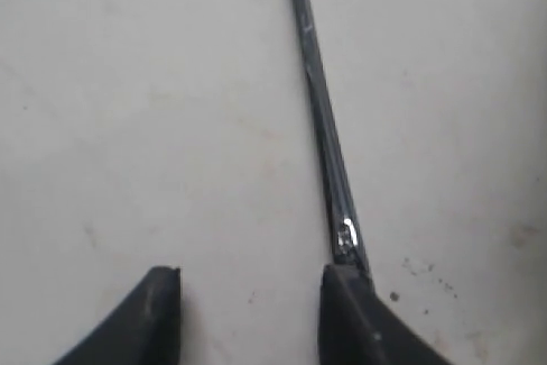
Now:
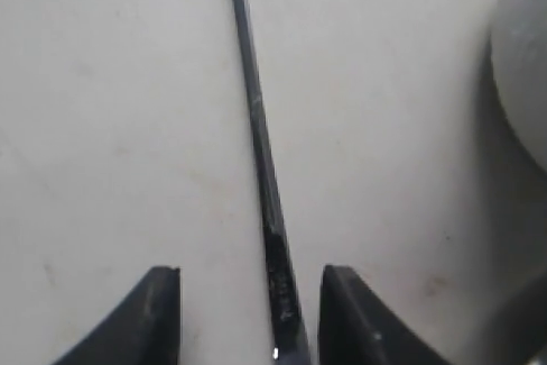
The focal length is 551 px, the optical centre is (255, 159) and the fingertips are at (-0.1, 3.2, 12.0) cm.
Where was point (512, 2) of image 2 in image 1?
out of view
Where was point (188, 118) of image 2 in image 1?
[231, 55]
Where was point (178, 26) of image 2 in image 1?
out of view
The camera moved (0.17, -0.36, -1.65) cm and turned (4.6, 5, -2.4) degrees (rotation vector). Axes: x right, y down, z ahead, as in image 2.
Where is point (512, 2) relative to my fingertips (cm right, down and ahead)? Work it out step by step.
Match in image 1: out of view, so can't triangulate
Estimated depth ≈ 12.4 cm
Right of the camera = (x − centre x) × depth / focal length = (512 − 255) × 12.4 / 551 = 5.8 cm
Down from the camera = (y − centre y) × depth / focal length = (2 − 159) × 12.4 / 551 = -3.5 cm
Offset = (right, down, depth) − fingertips = (5.8, -3.5, 12.4) − (-0.1, 3.2, 12.0) = (5.9, -6.7, 0.4) cm
Would closing now pinch that exact spot? no
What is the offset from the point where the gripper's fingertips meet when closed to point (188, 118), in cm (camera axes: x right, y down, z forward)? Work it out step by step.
Match in image 1: (231, 55)
Lens distortion: small
Without the rotation = (231, 55) rotated by (-4.6, -5, 2.4) degrees = (187, 98)
Shift in y = 98 − 118 = -20 px
Pixels from centre = 98 − 159 = -61 px
Depth = (focal length × move down − pixels from centre × move ahead) / shift = (551 × (-0.36) − (-61) × (-1.65)) / (-20) = (-198.36 − 100.65) / (-20) = -299.01 / (-20) = 15.0 cm
Right of the camera = (x − centre x) × depth / focal length = (188 − 255) × 15.0 / 551 = -1.8 cm
Down from the camera = (y − centre y) × depth / focal length = (118 − 159) × 15.0 / 551 = -1.1 cm
Offset = (right, down, depth) − fingertips = (-1.8, -1.1, 15.0) − (-0.1, 3.2, 12.0) = (-1.7, -4.3, 3.0) cm
Would closing now pinch that exact spot? no
